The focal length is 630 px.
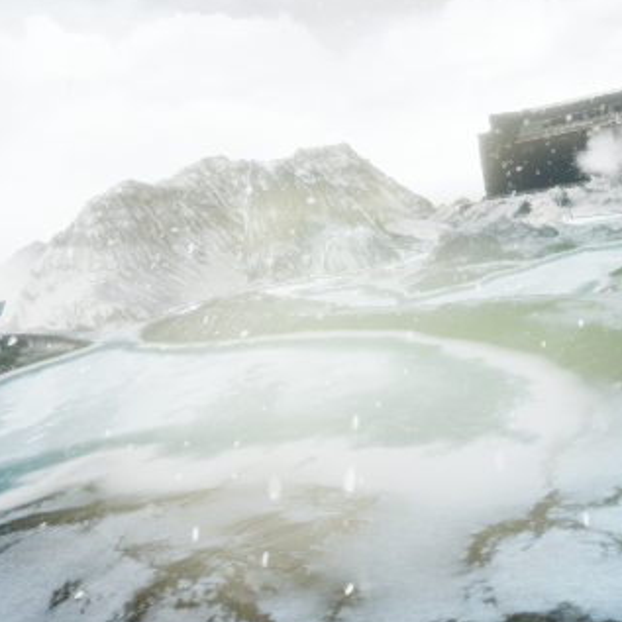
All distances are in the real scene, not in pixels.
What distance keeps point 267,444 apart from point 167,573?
352 cm

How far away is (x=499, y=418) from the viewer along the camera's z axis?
25.8ft

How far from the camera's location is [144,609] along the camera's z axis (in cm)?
478

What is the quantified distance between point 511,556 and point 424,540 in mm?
822

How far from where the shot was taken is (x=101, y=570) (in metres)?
5.63

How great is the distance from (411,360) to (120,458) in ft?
16.4

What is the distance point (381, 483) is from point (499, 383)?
126 inches

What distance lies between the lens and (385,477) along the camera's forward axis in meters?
6.81

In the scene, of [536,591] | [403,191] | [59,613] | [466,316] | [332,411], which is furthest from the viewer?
[403,191]

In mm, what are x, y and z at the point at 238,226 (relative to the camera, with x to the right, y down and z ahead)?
(-3353, -4110, 29652)

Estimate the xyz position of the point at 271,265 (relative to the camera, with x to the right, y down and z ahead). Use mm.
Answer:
(-1497, -1909, 25059)

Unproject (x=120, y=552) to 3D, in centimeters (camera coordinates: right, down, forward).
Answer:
(-162, 205, 588)

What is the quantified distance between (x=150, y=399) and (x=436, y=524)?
27.5 ft

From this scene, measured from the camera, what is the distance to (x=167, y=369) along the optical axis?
14.9 meters

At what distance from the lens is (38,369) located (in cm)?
1730

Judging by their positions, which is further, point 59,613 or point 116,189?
point 116,189

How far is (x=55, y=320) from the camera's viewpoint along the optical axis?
22.8 meters

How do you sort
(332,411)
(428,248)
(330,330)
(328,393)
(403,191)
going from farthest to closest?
(403,191) > (428,248) > (330,330) > (328,393) > (332,411)

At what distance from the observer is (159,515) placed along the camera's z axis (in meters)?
6.57

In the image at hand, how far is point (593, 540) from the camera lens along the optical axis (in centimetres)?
457

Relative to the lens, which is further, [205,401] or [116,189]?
[116,189]

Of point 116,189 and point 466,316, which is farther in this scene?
point 116,189

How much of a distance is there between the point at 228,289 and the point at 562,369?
1782 cm
